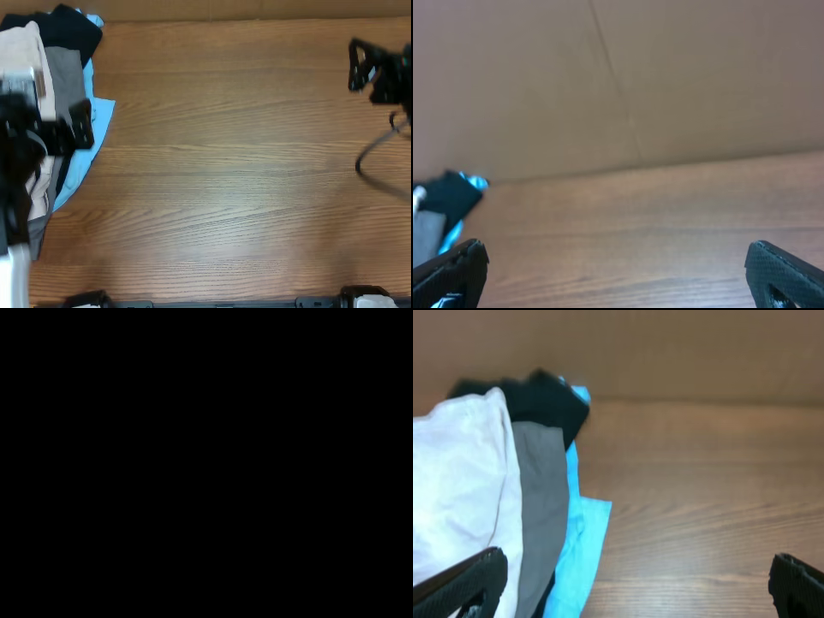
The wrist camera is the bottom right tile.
- Tell me how far it is between the cream shorts located at column 433, row 482 and the surface at column 692, row 543. Give it in meters.
- 0.411 m
- camera to the surface at column 692, row 543 distance pls
Give it in meters.
- 0.451 m
- If you stretched a string from the surface at column 635, row 384 straight to the surface at column 692, row 561, how long would it be, in meters?
- 0.369 m
- If I'm looking through this camera, how far away is the surface at column 820, row 377, in meters?
- 0.581 m
- Please report the distance between the lens and the cream shorts located at column 433, row 482. Give it in meters.
- 0.437 m
- How far into the scene is the surface at column 637, row 511, counting from the camera, in meters?
- 0.480 m
- Based on this photo, what's the distance between the surface at column 785, row 502 and the surface at column 637, row 511, in meters?
- 0.284 m
- Give me the direct distance from the surface at column 738, row 593 to the surface at column 820, row 377. Give it in meters.
- 0.503 m
